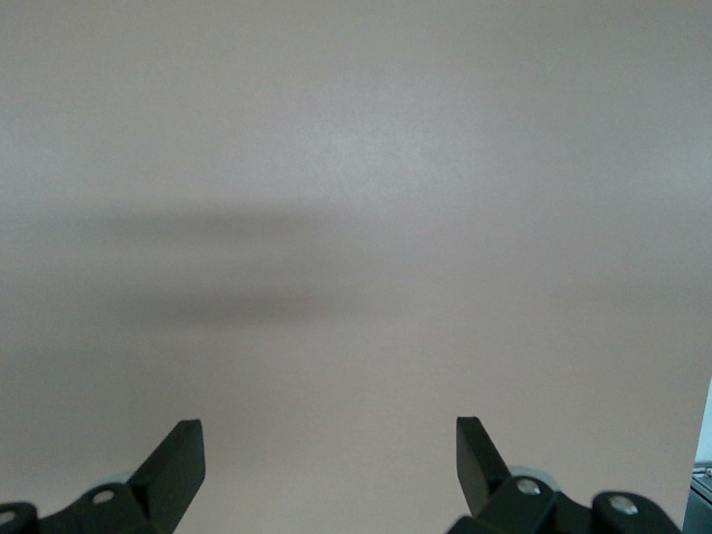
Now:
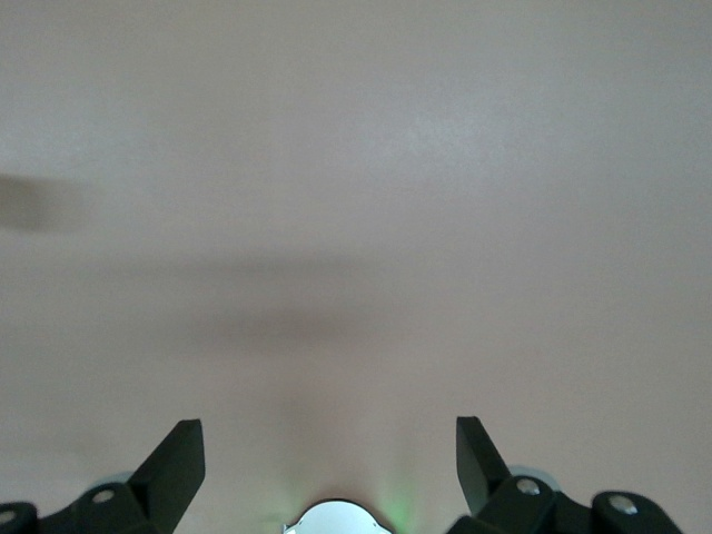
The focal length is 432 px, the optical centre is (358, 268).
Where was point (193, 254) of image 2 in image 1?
[3, 381]
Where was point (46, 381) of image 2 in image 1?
out of view
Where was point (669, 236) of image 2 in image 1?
[586, 345]
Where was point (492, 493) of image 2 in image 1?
on the gripper
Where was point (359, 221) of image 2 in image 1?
[231, 337]
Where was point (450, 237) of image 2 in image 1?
[344, 353]
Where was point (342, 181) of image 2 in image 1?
[207, 289]
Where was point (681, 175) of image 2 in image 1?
[599, 280]
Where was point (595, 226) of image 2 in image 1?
[510, 337]
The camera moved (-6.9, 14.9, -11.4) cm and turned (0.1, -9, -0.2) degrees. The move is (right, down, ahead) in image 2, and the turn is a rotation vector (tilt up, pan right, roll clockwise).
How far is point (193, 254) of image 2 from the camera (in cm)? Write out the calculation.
Same point in image 1: (3, 381)
Lens distortion: small
Without the rotation = (3, 381) rotated by (-0.1, 9, 0.2) degrees = (104, 369)
Shift in y = 369 - 254 = 115 px
Pixels from centre = 369 - 268 = 101 px
Depth = (focal length × move down - pixels from centre × move ahead) / shift = (432 × 14.9 - 101 × (-11.4)) / 115 = (6436.8 - (-1151.4)) / 115 = 7588.2 / 115 = 66.0 cm
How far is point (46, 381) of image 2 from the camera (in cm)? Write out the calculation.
Same point in image 1: out of view, so can't triangulate
Depth ≈ 70.8 cm
